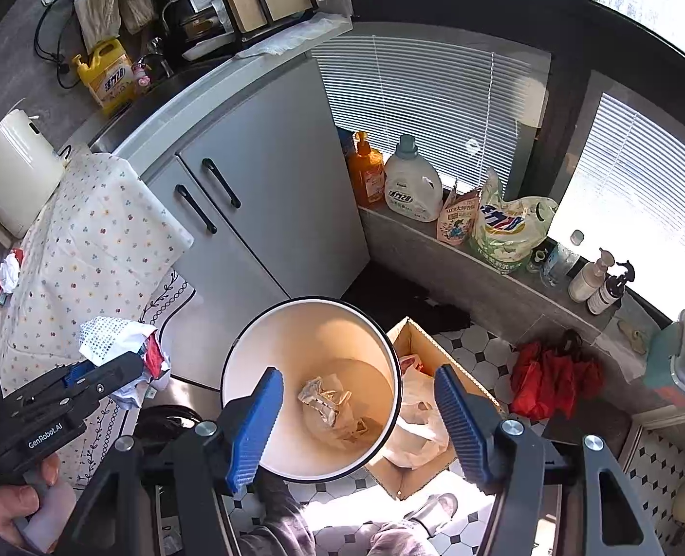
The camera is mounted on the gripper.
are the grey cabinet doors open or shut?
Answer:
Both shut
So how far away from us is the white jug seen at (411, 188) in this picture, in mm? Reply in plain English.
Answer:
Measured from the camera, the white jug seen at (411, 188) is 728 mm away.
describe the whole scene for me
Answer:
The view looks down into a small room with patterned floor tiles, grey cabinets and a sink at the upper left, and windows with blinds on the right. Bottles and pouches line the ledge under the windows, and a flowered cloth hangs on the left. In front, black gripper arms with blue pads flank a white container and a cardboard box, and a second gripper on the left holds crumpled paper.
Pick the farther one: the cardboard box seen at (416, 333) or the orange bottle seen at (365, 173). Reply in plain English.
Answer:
For the cardboard box seen at (416, 333) versus the orange bottle seen at (365, 173), the deeper object is the orange bottle.
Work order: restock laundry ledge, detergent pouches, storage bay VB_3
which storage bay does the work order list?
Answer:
The work order lists storage bay VB_3.
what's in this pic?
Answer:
A gripper's blue-padded jaws reach around a round white container with crumpled wrappers in it, in a tiled room with grey cabinets and cleaning products on a ledge.
